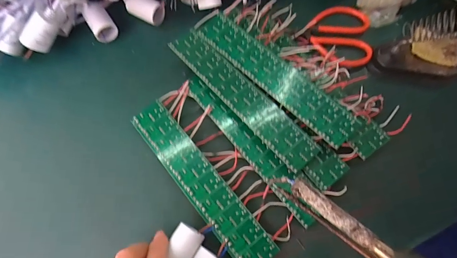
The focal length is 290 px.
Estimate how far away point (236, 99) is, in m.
0.309
